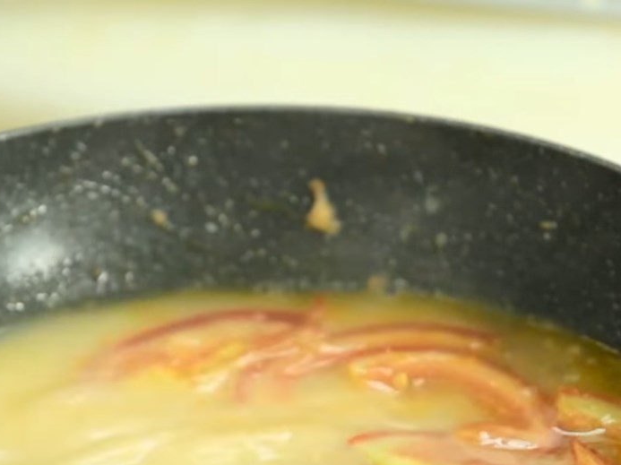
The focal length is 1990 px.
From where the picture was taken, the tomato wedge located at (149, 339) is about 566 mm away.
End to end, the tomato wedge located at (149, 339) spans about 65 mm.
